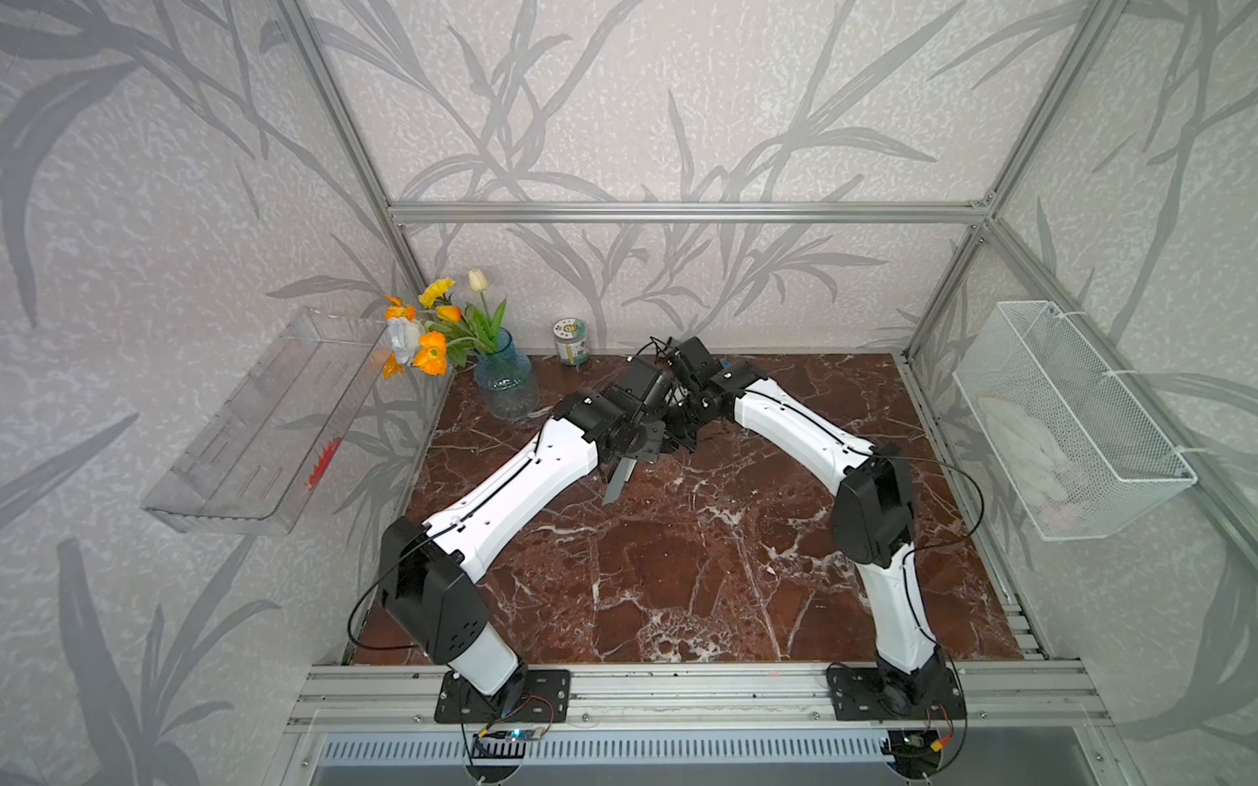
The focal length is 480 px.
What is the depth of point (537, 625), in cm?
82.2
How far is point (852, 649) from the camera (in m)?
0.80
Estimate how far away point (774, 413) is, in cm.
62.3
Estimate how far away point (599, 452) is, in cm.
54.5
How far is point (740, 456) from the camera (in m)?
1.04
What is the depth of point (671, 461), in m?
1.03
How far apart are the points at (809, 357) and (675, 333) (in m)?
0.34
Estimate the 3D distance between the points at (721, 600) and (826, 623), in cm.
18.1
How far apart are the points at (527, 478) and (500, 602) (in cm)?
47.4
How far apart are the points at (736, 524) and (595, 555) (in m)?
0.28
